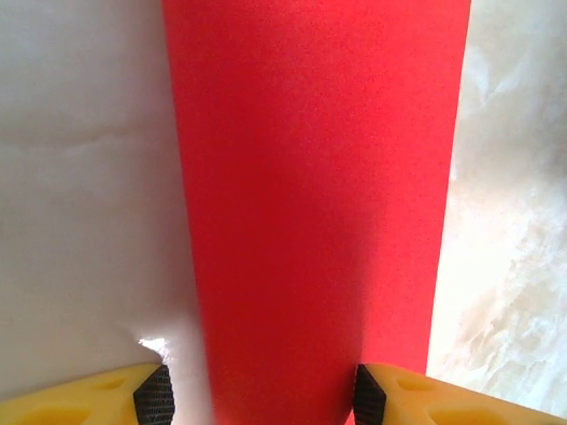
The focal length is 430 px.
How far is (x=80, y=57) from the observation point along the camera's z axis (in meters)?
0.07

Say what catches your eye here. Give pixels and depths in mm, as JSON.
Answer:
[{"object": "red strip", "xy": [317, 181], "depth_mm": 94}]

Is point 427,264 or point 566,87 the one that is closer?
point 427,264

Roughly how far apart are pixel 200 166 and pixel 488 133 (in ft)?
0.33

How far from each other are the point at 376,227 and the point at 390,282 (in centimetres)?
2.0

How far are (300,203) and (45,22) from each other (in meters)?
0.06

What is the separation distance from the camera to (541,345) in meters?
0.22

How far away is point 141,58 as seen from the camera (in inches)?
2.81

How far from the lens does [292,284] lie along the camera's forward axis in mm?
96

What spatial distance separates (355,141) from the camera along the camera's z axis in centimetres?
9.8

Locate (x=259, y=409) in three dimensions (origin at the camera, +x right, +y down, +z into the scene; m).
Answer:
(-0.006, 0.048, 0.100)

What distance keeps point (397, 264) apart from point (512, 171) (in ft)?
0.21

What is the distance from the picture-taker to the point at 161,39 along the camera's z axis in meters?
0.07

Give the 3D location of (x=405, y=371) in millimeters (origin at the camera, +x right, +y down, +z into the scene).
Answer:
(24, 32, 85)

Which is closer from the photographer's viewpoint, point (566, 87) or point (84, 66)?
point (84, 66)

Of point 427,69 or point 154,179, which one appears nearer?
point 154,179

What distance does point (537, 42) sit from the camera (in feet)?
0.46

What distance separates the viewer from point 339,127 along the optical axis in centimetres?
9.4
